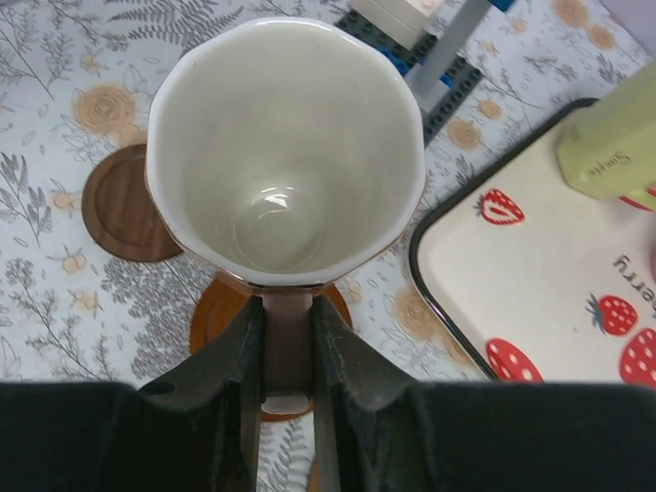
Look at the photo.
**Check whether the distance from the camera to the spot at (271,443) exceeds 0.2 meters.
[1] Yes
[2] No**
[1] Yes

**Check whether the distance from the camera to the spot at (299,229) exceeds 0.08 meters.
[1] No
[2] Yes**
[2] Yes

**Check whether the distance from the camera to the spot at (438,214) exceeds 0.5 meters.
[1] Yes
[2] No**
[2] No

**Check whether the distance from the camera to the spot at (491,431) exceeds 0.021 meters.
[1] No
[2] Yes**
[2] Yes

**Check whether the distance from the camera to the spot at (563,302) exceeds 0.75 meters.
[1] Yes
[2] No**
[2] No

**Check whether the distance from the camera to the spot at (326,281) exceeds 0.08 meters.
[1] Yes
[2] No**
[1] Yes

